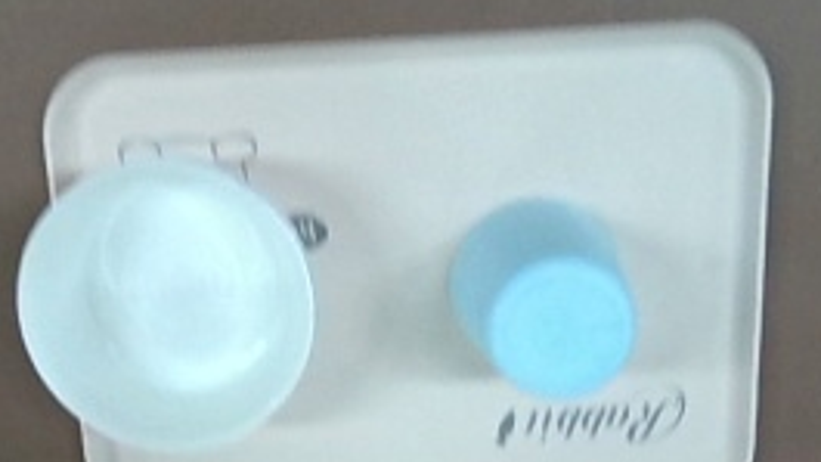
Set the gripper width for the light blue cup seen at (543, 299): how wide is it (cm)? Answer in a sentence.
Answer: Measured across, the light blue cup seen at (543, 299) comes to 6.0 cm.
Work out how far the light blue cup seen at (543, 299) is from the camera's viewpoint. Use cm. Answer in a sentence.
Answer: The camera is separated from the light blue cup seen at (543, 299) by 43.7 cm.
